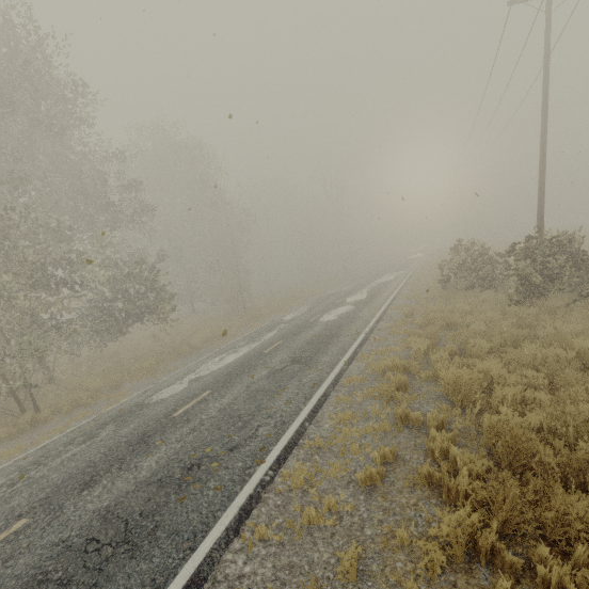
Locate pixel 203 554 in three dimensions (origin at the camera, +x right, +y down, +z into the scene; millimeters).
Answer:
(-1164, 3358, 4508)

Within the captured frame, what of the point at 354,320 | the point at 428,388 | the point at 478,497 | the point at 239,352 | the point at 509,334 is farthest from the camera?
the point at 354,320

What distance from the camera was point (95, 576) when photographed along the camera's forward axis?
448 cm

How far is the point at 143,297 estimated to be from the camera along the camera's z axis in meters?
16.9

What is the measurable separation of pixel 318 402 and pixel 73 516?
5.00 metres

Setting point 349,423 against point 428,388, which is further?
point 428,388

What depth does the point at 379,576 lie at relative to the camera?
3800mm

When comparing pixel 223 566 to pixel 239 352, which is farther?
pixel 239 352

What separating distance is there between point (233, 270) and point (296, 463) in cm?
2330

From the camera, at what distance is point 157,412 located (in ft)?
31.8

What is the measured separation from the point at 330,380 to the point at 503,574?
19.9ft

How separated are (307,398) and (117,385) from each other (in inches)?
385

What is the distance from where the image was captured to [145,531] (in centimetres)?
508

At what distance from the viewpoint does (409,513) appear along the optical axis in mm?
4545

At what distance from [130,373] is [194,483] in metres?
12.8

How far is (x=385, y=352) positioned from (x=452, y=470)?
613 centimetres

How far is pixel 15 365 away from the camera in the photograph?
38.8ft

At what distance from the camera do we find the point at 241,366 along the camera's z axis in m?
12.4

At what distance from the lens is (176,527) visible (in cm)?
505

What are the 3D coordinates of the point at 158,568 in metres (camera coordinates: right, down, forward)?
(-1.70, 3.45, 4.42)

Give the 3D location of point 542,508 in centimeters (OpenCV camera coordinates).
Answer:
(290, 249, 391)

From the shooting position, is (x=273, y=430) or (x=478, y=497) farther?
(x=273, y=430)

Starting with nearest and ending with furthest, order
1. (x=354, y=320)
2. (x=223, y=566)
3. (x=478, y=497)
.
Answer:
(x=478, y=497), (x=223, y=566), (x=354, y=320)
